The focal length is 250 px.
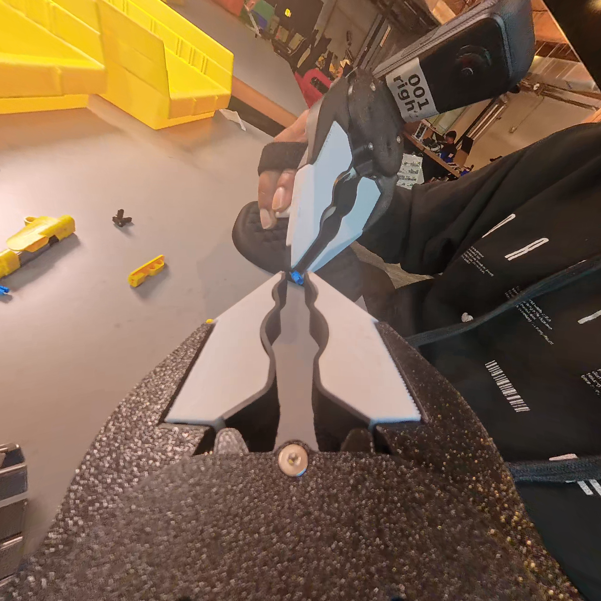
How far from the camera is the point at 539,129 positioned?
13.474 feet

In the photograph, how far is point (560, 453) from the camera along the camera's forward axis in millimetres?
161

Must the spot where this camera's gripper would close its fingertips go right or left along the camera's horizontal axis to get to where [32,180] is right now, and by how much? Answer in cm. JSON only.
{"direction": "left", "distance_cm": 22.1}

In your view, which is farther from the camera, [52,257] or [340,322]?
[52,257]

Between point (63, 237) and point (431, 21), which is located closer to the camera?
point (63, 237)

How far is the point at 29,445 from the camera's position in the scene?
119 mm

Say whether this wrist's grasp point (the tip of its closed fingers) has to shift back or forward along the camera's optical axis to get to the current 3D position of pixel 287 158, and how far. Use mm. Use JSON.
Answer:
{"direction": "forward", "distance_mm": 26}

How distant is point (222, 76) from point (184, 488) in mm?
603

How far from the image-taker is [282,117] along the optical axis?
574 mm

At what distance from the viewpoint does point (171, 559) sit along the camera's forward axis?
1.56 inches

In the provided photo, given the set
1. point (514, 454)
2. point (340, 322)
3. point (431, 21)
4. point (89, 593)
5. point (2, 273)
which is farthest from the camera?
point (431, 21)

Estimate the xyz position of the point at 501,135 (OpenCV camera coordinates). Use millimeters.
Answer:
(3611, -2965, 4528)

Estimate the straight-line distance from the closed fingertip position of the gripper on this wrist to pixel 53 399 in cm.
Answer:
14.8

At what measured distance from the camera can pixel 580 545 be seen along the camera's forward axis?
0.488ft

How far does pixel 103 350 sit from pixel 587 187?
0.39 meters

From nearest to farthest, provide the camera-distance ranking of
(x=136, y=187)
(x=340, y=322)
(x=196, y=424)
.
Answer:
(x=196, y=424) < (x=340, y=322) < (x=136, y=187)

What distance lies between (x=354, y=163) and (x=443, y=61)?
7.3cm

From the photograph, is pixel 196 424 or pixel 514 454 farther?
pixel 514 454

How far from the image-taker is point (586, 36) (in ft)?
9.80

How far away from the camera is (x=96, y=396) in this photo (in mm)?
143

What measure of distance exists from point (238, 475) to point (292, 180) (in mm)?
176

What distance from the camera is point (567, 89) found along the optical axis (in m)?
3.85

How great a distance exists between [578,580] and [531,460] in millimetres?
63

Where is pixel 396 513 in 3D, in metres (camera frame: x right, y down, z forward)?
(0.017, 0.038, 0.045)

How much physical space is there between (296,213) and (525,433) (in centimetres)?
21.7

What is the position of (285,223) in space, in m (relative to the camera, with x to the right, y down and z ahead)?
(-0.019, -0.100, 0.326)

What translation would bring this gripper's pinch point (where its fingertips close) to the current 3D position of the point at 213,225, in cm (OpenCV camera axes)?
(-10.0, -7.1, 13.4)
